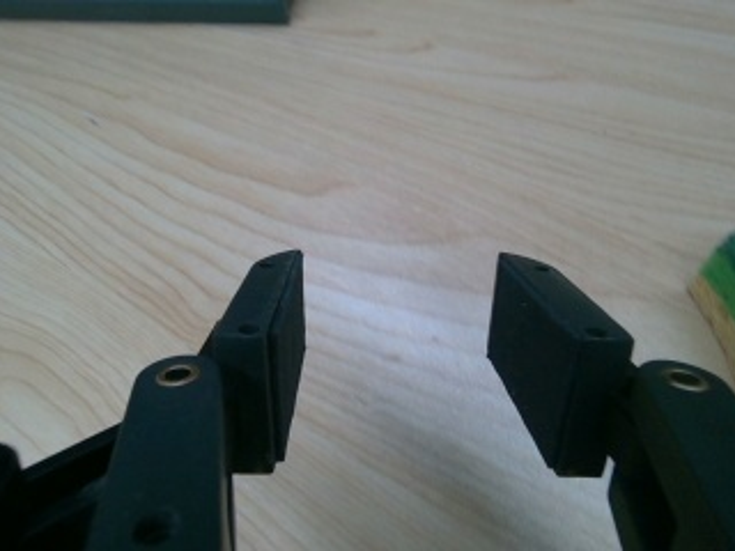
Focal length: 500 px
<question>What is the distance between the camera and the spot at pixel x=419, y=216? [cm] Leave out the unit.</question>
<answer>18</answer>
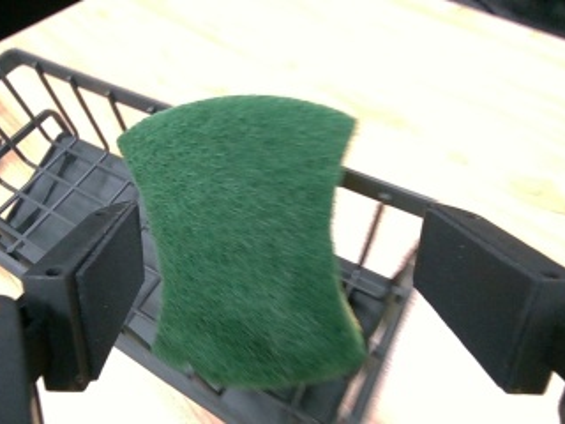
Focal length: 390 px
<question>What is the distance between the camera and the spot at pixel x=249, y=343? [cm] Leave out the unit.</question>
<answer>13</answer>
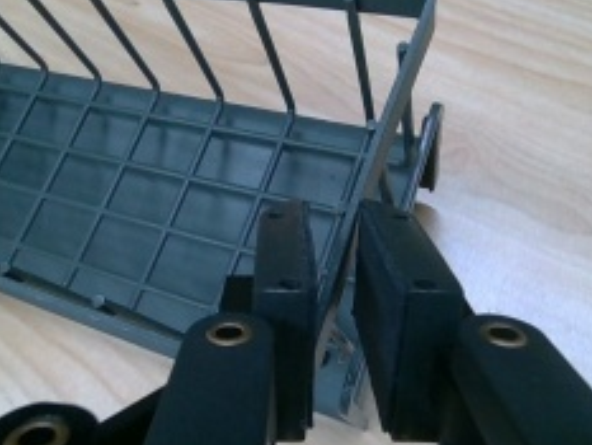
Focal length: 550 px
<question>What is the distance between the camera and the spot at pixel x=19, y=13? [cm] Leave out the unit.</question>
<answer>34</answer>
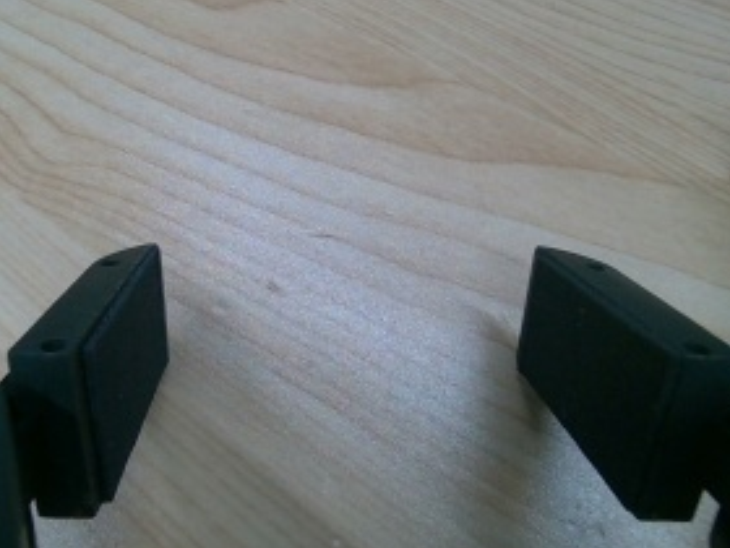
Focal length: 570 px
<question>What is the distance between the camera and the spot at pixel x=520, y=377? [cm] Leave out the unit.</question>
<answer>11</answer>
